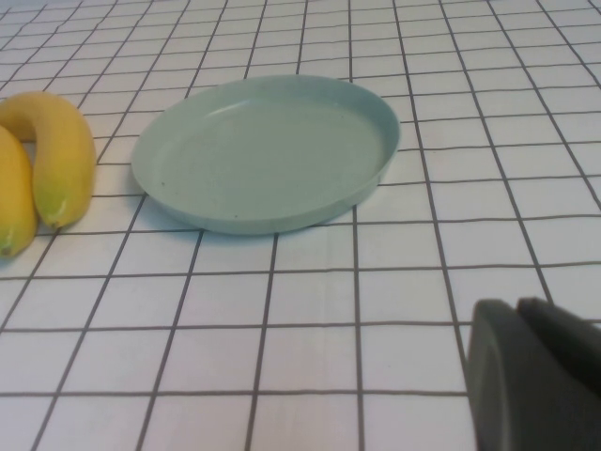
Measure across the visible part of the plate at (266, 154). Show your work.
Physical size ~ 18.4 cm
Opposite edges: (133, 171), (398, 138)
Apparent size = sqrt((398 - 133)**2 + (171 - 138)**2) = 267 px
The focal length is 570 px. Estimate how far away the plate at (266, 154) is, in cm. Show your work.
Distance from the camera = focal length * physical size / apparent size = 570 * 18.4 / 267 = 39.3 cm
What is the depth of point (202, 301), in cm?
31.6
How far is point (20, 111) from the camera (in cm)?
41.6
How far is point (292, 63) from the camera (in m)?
0.544
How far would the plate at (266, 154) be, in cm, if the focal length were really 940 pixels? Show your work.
Distance from the camera = focal length * physical size / apparent size = 940 * 18.4 / 267 = 64.8 cm
